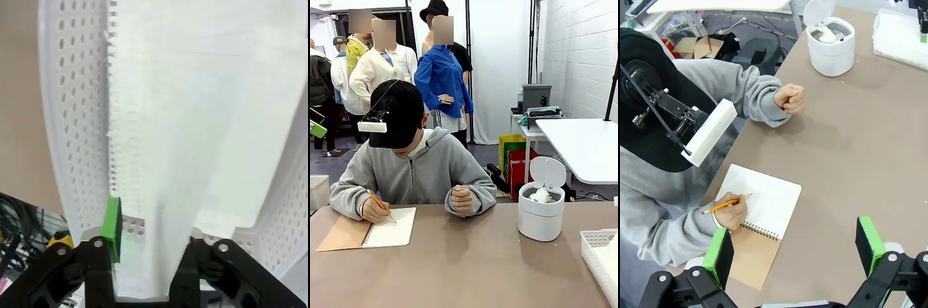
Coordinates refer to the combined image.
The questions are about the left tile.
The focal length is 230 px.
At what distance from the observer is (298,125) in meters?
0.17

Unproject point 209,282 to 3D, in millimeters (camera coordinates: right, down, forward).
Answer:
(25, 59, 94)

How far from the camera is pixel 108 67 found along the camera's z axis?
0.19 m

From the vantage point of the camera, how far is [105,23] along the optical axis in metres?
0.17

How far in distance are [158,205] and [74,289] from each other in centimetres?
16.5

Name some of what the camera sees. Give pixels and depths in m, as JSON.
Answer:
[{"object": "white lattice basket", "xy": [66, 128], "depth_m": 0.156}]

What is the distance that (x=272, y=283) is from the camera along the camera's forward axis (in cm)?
6.9

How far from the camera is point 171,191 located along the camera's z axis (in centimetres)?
23.5

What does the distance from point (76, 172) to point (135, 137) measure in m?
0.06

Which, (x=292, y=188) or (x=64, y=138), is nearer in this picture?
(x=64, y=138)

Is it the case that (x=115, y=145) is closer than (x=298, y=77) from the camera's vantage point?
No

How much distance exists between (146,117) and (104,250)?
12.4 cm

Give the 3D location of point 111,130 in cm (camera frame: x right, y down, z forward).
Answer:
(-3.8, -2.2, 20.7)

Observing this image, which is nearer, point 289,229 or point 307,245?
point 307,245

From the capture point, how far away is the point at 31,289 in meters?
0.07

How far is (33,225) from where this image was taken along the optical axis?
60.9cm

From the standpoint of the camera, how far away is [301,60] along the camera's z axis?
0.465 ft

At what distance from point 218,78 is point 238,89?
0.02m
